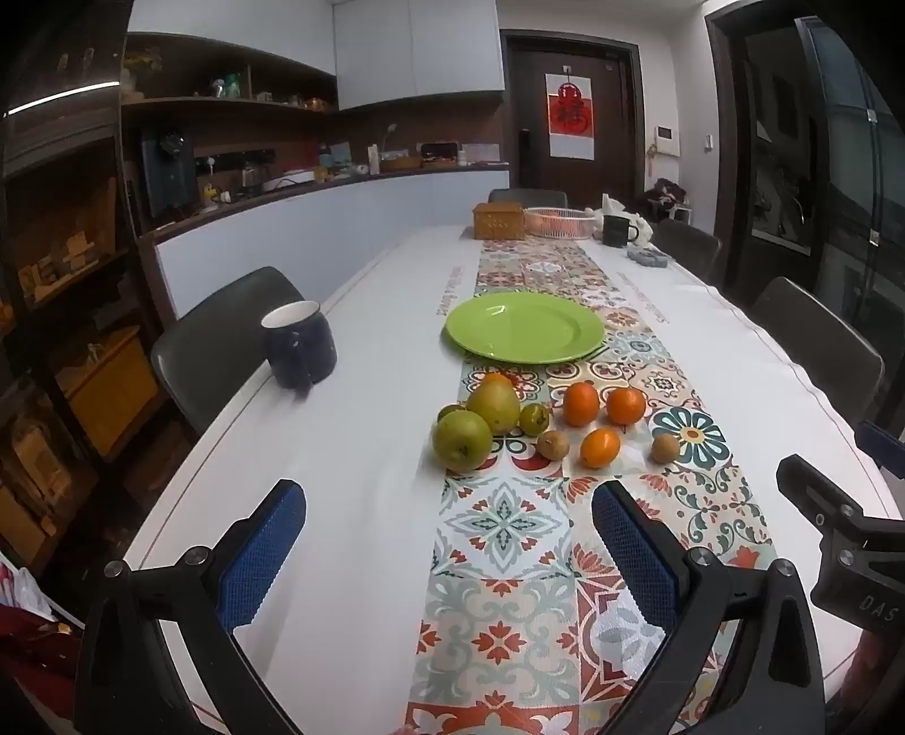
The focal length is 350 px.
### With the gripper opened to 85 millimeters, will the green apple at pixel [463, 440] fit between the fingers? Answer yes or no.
yes

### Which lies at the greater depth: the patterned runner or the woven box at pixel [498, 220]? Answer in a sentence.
That would be the woven box.

